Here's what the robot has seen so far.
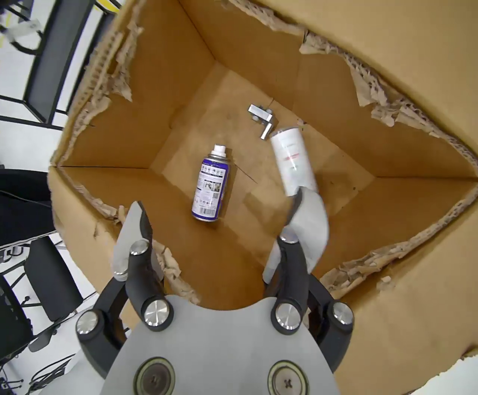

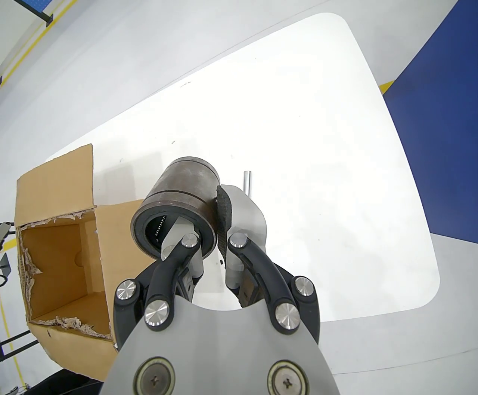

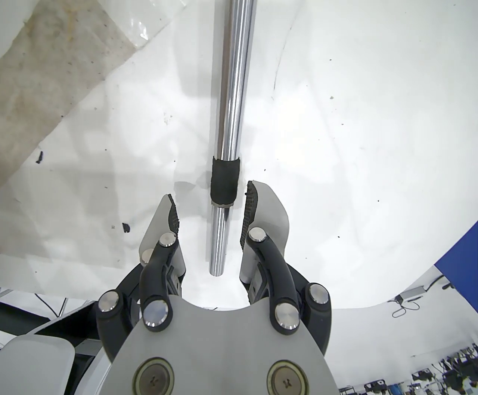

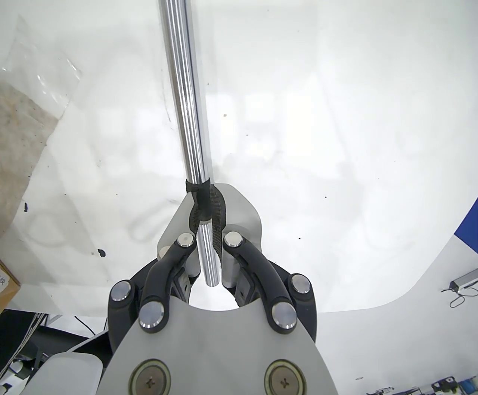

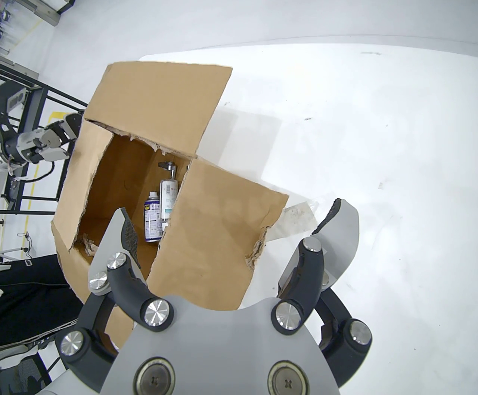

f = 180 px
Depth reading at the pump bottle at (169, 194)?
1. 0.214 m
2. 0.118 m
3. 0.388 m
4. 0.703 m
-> 3.
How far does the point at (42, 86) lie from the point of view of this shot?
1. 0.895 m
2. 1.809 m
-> 1.
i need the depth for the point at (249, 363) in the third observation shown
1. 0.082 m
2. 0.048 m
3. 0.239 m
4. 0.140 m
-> 2.
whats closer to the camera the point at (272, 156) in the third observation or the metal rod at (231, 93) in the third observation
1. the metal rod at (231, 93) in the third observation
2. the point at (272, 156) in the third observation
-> 1.
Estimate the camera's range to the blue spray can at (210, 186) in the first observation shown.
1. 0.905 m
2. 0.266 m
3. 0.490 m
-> 2.
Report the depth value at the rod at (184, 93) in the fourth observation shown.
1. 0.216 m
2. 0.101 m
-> 2.
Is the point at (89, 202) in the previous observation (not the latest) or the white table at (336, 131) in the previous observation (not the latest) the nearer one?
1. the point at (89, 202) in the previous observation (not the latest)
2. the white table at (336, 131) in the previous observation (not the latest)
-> 2.
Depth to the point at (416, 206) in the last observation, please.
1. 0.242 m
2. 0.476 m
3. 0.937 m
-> 1.
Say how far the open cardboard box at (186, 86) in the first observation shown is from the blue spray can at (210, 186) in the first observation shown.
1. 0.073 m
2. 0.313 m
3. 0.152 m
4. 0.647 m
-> 3.
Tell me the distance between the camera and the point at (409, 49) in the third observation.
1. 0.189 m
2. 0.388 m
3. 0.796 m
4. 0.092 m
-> 4.
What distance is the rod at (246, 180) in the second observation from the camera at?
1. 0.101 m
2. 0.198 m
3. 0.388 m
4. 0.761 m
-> 3.
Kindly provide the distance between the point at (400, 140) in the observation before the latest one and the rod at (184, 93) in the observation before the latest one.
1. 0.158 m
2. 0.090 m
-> 1.
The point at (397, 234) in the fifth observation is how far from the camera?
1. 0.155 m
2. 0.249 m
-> 2.
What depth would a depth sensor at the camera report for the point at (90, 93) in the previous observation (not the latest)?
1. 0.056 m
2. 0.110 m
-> 2.
